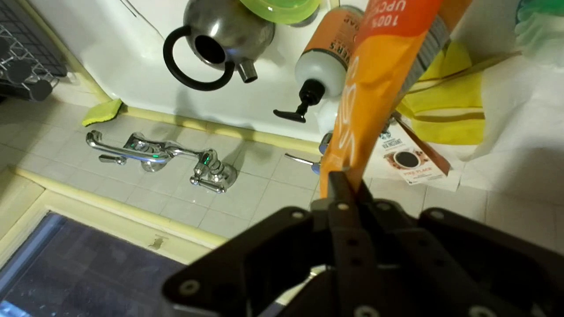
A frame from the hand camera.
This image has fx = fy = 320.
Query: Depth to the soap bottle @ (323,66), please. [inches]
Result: 14.9 inches
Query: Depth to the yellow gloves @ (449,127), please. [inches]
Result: 19.0 inches
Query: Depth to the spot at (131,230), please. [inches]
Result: 31.9 inches
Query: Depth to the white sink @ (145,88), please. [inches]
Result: 36.0 inches
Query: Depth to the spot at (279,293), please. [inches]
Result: 4.5 inches
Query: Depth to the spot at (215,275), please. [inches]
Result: 3.5 inches
